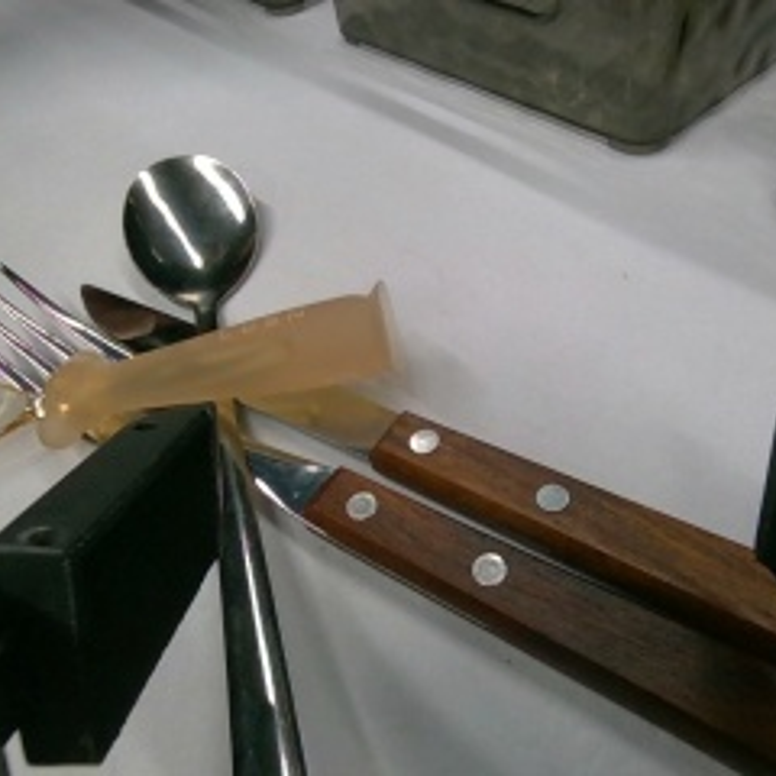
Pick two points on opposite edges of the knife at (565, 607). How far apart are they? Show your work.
Real size ≈ 1.4 cm
Endpoints: (542, 659), (579, 577)
Size in the image = sqrt((579 - 542)^2 + (659 - 577)^2) = 90 px
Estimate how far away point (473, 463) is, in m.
0.133
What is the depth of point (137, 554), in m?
0.071
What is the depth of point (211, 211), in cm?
19.5
